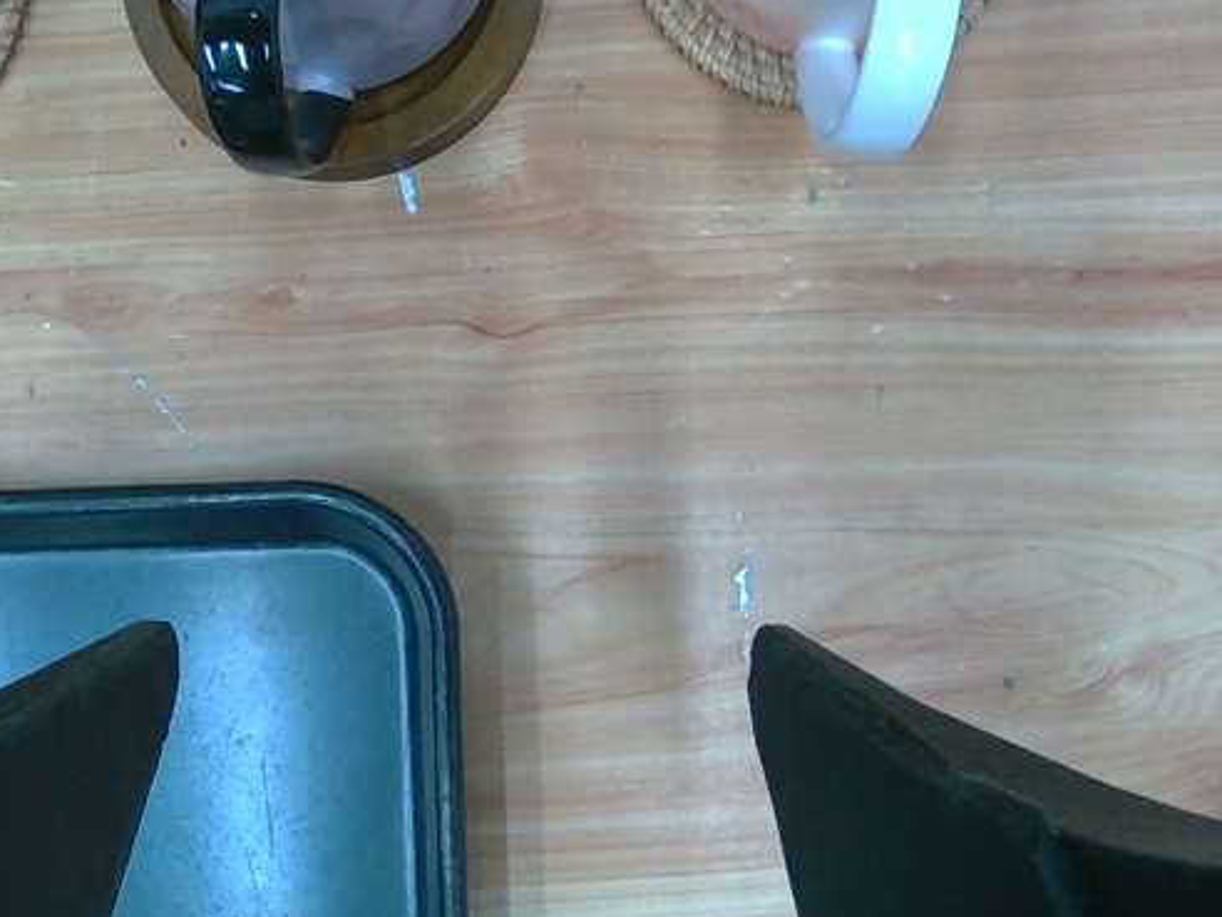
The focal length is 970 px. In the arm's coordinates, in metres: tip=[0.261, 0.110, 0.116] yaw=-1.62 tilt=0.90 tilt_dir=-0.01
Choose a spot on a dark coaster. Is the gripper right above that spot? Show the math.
Dark coaster: at (458, 85)
Spot straight below the gripper: (494, 615)
Offset right in the picture ~ -0.009 m
Offset up in the picture ~ 0.134 m
Picture right, in the arm's axes = (cos(yaw), sin(yaw)) = (cos(-1.62), sin(-1.62)) = (-0.049, -0.999)
Picture up, in the arm's axes = (-sin(yaw), cos(yaw)) = (0.999, -0.049)
Move = offset right * picture right + offset up * picture up = -0.009 * (-0.049, -0.999) + 0.134 * (0.999, -0.049) = (0.134, 0.002) m
Goal = tip + move = (0.261, 0.110) + (0.134, 0.002) = (0.395, 0.112) m
Length of the move = sqrt(0.134**2 + 0.002**2) = 0.134 m
Lined up (within 0.02 m)? 0.134 >= 0.02, so no
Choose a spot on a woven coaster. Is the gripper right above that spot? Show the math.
Woven coaster: at (704, 48)
Spot straight below the gripper: (494, 615)
Offset right in the picture ~ 0.054 m
Offset up in the picture ~ 0.144 m
Picture right, in the arm's axes = (cos(yaw), sin(yaw)) = (cos(-1.62), sin(-1.62)) = (-0.049, -0.999)
Picture up, in the arm's axes = (-sin(yaw), cos(yaw)) = (0.999, -0.049)
Move = offset right * picture right + offset up * picture up = 0.054 * (-0.049, -0.999) + 0.144 * (0.999, -0.049) = (0.141, -0.061) m
Goal = tip + move = (0.261, 0.110) + (0.141, -0.061) = (0.402, 0.049) m
Length of the move = sqrt(0.141**2 + (-0.061)**2) = 0.154 m
Lined up (within 0.02 m)? 0.154 >= 0.02, so no
